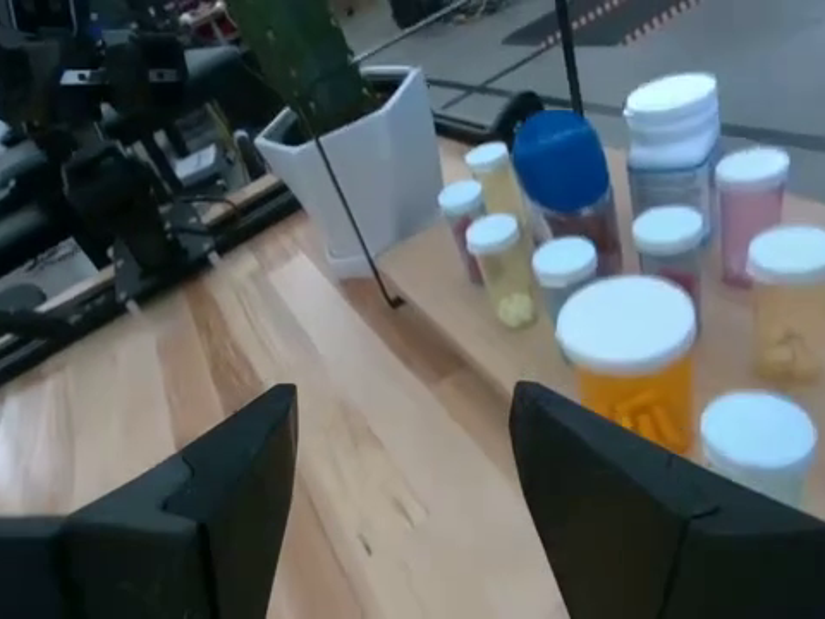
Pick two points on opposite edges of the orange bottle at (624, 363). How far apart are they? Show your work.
Real span ≈ 3.9 cm
Opposite edges: (572, 363), (689, 365)
Span in the image = √((689 - 572)² + (365 - 363)²) = 117 px
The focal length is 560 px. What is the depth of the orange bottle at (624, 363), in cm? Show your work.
Distance from the camera = focal length × real span / span in the image = 560 × 3.9 / 117 = 18.7 cm
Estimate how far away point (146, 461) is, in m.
0.426
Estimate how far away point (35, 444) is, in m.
0.510
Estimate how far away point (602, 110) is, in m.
2.473
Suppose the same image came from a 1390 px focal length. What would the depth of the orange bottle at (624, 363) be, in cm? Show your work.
Distance from the camera = focal length × real span / span in the image = 1390 × 3.9 / 117 = 46.3 cm
